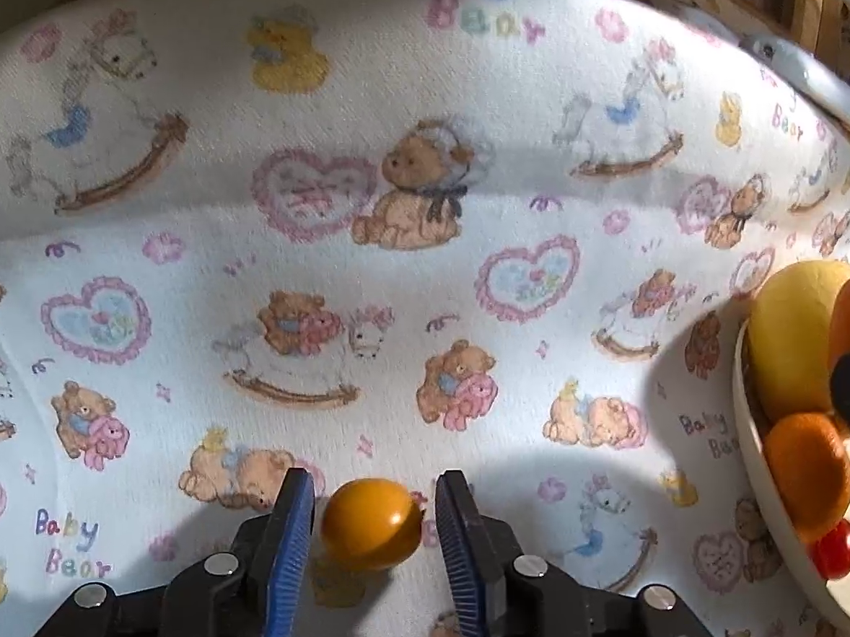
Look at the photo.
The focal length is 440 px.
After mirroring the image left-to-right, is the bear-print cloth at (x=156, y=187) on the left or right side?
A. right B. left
A
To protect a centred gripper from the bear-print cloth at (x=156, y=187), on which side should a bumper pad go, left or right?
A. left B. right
A
